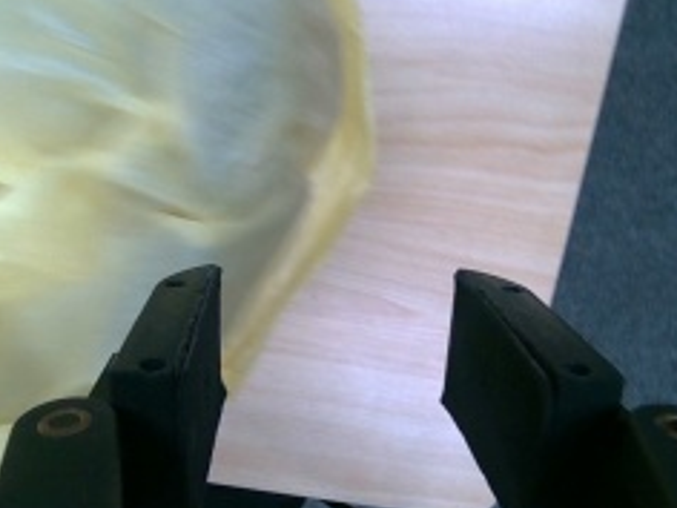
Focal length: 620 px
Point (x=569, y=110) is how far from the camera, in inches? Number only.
14.8
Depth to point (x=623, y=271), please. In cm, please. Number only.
111.2
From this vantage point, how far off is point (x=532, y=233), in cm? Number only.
38.6
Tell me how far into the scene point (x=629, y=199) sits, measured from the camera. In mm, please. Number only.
1094
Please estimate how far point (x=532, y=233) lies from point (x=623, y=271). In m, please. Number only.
0.817
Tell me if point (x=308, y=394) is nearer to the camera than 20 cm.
No.
